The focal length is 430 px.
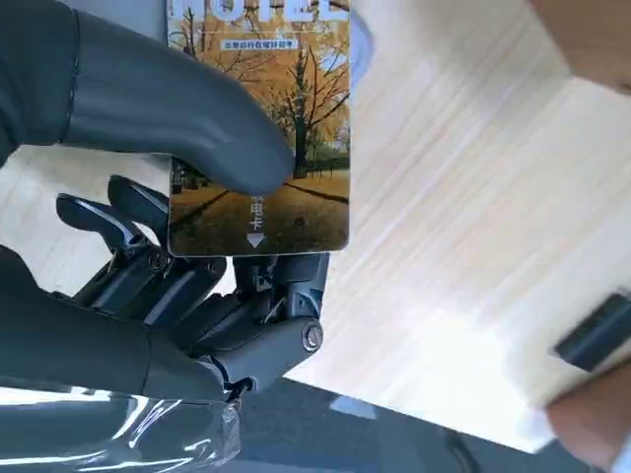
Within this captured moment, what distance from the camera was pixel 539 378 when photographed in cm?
39.5

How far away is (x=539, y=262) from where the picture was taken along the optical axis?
1.021ft

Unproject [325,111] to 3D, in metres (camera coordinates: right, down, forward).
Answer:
(0.003, -0.036, 0.123)

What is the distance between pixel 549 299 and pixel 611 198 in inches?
3.31

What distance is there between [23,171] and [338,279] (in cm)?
17.6

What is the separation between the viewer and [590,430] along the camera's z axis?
387 millimetres

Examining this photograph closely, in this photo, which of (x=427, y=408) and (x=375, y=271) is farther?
(x=427, y=408)

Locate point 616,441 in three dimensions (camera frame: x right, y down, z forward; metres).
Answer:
(0.252, 0.173, 0.374)

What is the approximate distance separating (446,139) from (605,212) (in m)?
0.151

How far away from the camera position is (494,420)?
1.338 ft

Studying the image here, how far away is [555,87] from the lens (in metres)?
0.241

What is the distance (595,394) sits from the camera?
401 mm

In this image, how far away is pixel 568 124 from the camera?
25.8 cm

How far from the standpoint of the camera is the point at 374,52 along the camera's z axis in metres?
0.200

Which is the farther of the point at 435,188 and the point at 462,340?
the point at 462,340

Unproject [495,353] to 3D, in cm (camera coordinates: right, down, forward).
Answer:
(14.4, 9.4, 35.2)

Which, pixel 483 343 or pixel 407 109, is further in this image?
pixel 483 343

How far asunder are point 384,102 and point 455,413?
11.40 inches

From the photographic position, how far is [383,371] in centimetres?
31.6

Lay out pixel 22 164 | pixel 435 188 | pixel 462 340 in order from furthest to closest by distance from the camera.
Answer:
pixel 462 340 > pixel 435 188 > pixel 22 164

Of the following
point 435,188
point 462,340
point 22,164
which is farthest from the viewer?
point 462,340

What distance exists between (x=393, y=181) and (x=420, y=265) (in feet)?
0.214

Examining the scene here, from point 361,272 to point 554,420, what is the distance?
11.25 inches
